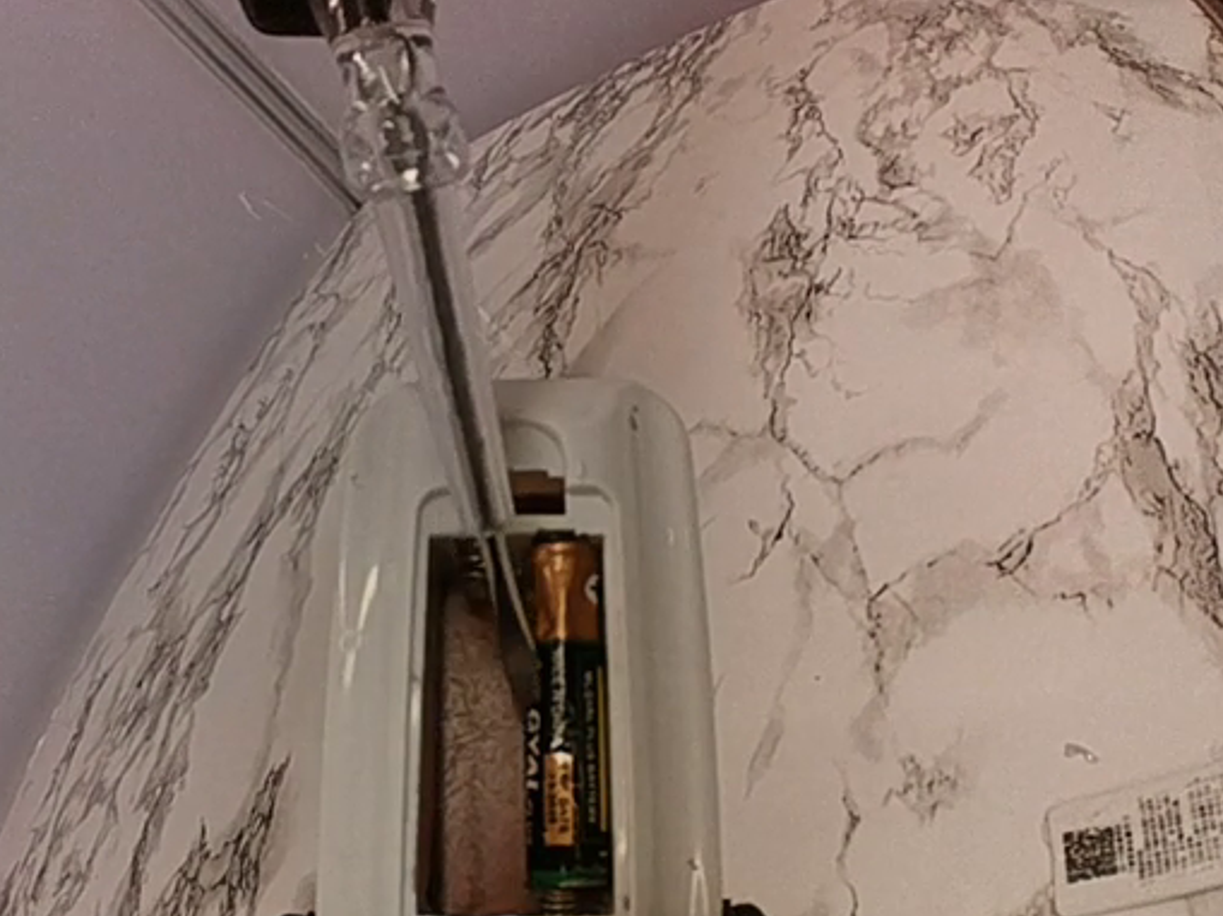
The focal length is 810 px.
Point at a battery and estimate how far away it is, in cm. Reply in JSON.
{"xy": [565, 724], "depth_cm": 9.1}
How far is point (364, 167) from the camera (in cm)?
6.8
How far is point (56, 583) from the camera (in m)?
0.560
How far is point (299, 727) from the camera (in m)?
0.313
